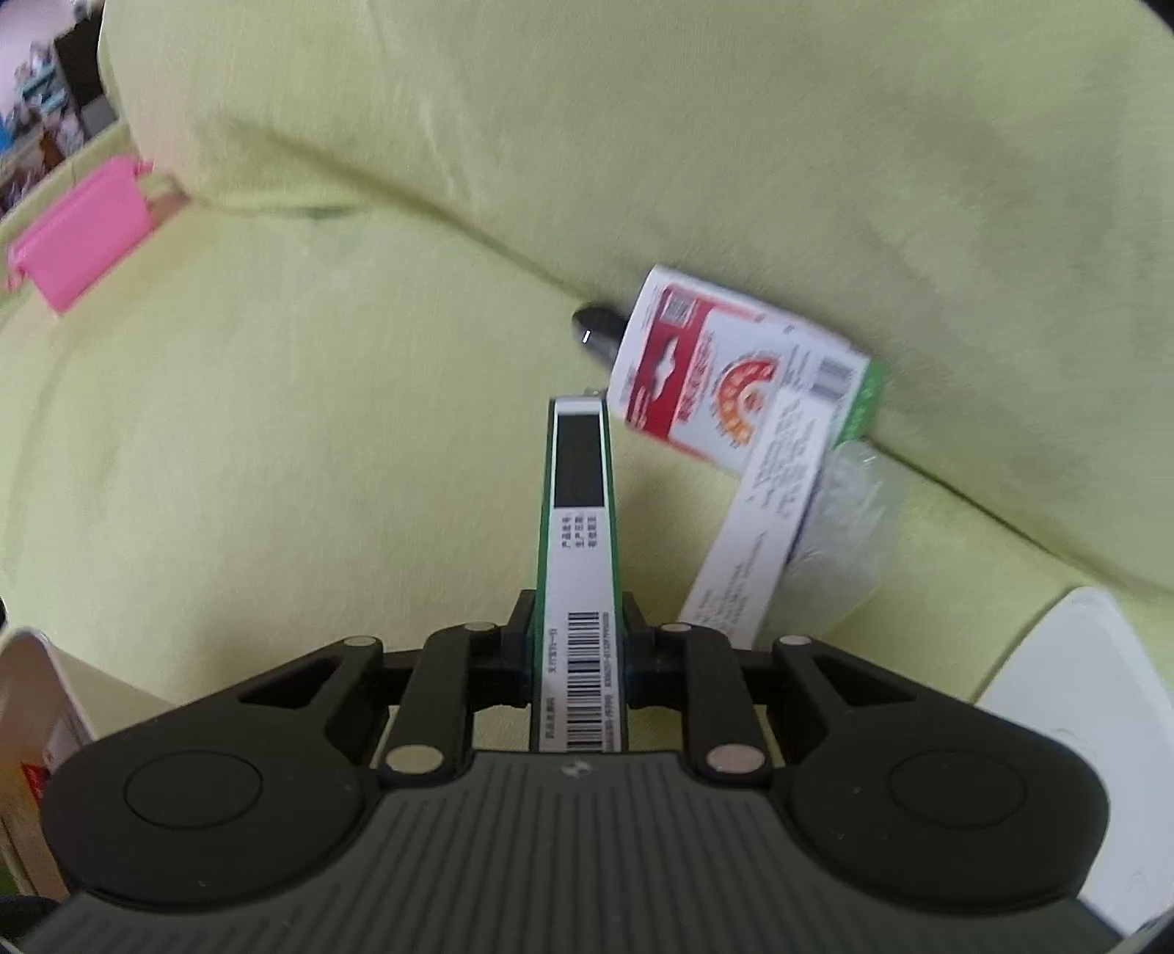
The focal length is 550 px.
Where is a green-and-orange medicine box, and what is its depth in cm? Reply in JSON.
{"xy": [578, 558], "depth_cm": 12.6}
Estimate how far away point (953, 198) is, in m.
0.145
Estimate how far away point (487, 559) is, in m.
0.253
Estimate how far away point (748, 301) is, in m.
0.242
